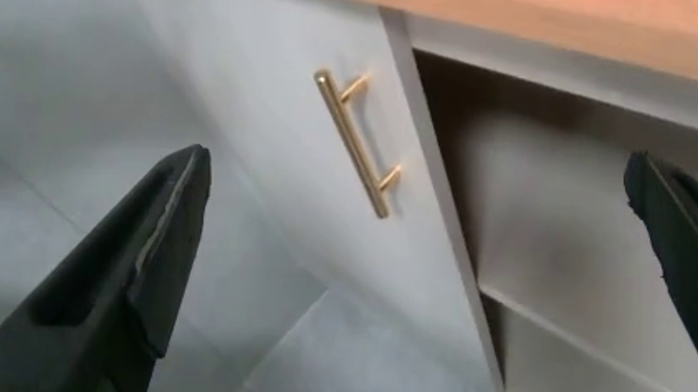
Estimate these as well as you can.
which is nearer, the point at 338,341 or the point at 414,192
The point at 414,192
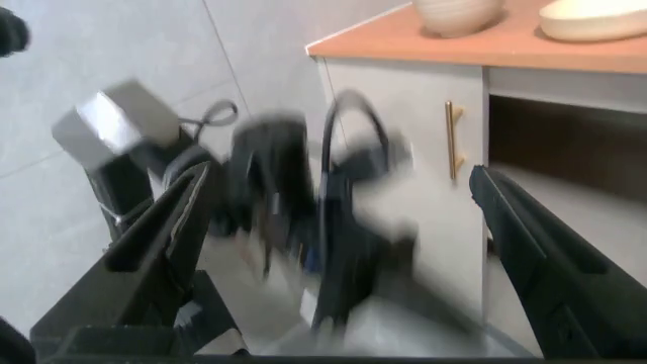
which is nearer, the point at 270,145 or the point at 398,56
The point at 270,145
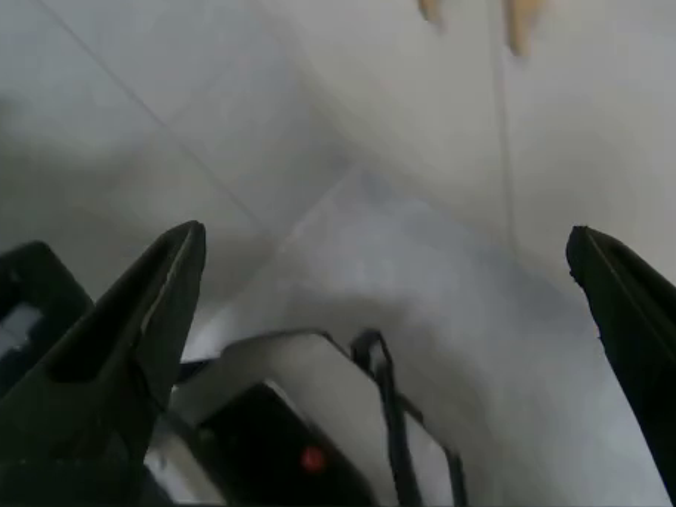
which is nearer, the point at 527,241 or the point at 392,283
The point at 527,241
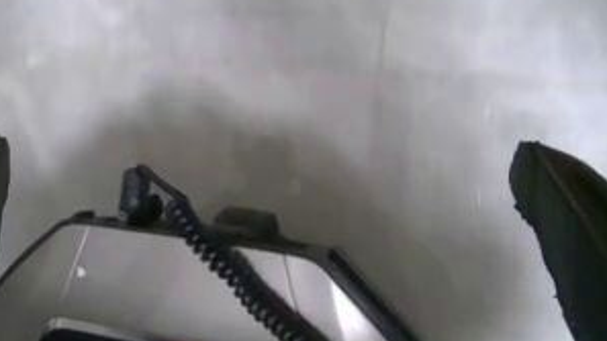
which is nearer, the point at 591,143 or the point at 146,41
The point at 591,143
